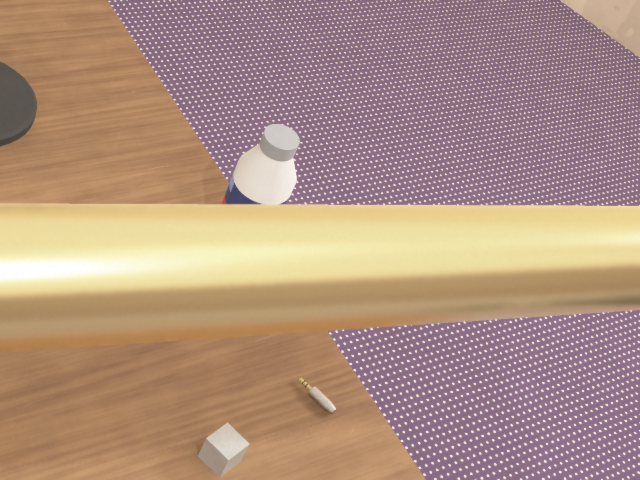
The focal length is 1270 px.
the block at x=223, y=449 depth value (m) = 0.927
farther object (the point at x=385, y=186 | the point at x=4, y=70) = point at x=385, y=186
more distant of the plug at x=319, y=397 / the point at x=303, y=288 = plug at x=319, y=397
closest to lens, the point at x=225, y=168 or the point at x=281, y=145 = point at x=281, y=145
sensor-to-point at x=27, y=109 distance (m) = 1.115
